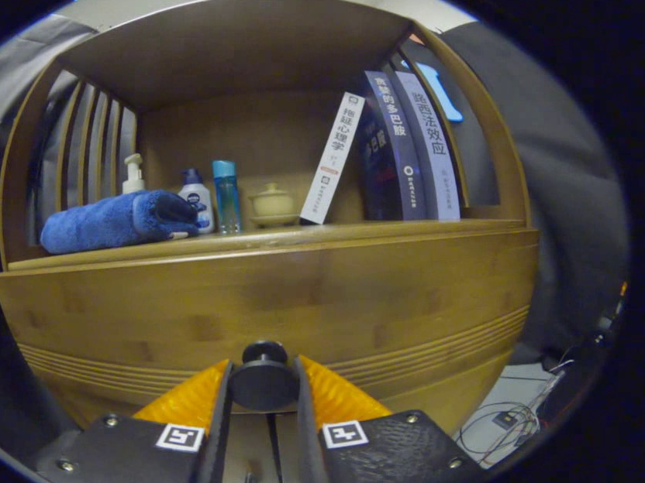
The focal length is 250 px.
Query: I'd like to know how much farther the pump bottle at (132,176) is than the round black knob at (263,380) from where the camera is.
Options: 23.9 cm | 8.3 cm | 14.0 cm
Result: 23.9 cm
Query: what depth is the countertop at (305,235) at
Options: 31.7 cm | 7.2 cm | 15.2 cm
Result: 15.2 cm
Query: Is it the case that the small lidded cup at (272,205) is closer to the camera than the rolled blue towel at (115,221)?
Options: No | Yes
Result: No
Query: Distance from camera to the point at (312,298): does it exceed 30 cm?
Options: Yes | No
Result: No
